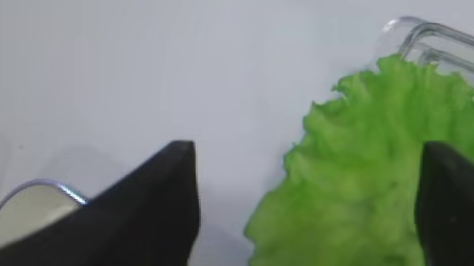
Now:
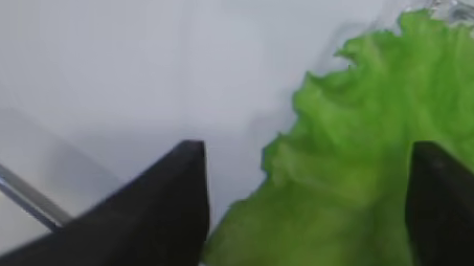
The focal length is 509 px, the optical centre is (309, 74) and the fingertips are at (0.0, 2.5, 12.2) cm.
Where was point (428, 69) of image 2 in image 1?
[403, 97]
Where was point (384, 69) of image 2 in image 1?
[369, 98]
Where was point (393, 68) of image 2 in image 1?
[376, 97]
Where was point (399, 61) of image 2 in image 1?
[380, 92]
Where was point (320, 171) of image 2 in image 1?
[324, 172]
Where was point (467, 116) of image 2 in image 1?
[437, 132]
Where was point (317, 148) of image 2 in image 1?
[321, 155]
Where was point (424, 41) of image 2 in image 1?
[398, 77]
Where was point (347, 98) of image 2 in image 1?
[342, 120]
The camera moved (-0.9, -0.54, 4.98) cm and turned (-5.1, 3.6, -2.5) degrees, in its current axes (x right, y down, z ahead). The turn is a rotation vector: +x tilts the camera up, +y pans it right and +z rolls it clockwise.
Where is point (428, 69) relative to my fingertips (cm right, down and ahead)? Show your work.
Same point in image 1: (403, 97)
Lens distortion: small
Without the rotation = (403, 97) rotated by (5.1, -3.6, 2.5) degrees = (370, 55)
Disparity in x = 370 - 428 = -58 px
Pixels from centre = 370 - 309 = 61 px
Depth = (focal length × move right - pixels from centre × move ahead) / disparity = (509 × (-0.9) - 61 × 4.98) / (-58) = (-458.1 - 303.78) / (-58) = -761.88 / (-58) = 13.1 cm
Right of the camera = (x - centre x) × depth / focal length = (428 - 309) × 13.1 / 509 = 3.1 cm
Down from the camera = (y - centre y) × depth / focal length = (69 - 74) × 13.1 / 509 = -0.1 cm
From the fingertips = (right, down, depth) - fingertips = (3.1, -0.1, 13.1) - (0.0, 2.5, 12.2) = (3.1, -2.6, 0.9) cm
Would the fingertips close on that exact spot? no
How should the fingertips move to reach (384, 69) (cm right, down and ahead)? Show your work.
Same point in image 1: (369, 98)
Lens distortion: small
Without the rotation = (369, 98) rotated by (5.1, -3.6, 2.5) degrees = (337, 55)
Disparity in x = 337 - 384 = -47 px
Pixels from centre = 337 - 309 = 28 px
Depth = (focal length × move right - pixels from centre × move ahead) / disparity = (509 × (-0.9) - 28 × 4.98) / (-47) = (-458.1 - 139.44) / (-47) = -597.54 / (-47) = 12.7 cm
Right of the camera = (x - centre x) × depth / focal length = (384 - 309) × 12.7 / 509 = 1.9 cm
Down from the camera = (y - centre y) × depth / focal length = (69 - 74) × 12.7 / 509 = -0.1 cm
From the fingertips = (right, down, depth) - fingertips = (1.9, -0.1, 12.7) - (0.0, 2.5, 12.2) = (1.9, -2.6, 0.5) cm
Would the fingertips close on that exact spot? no
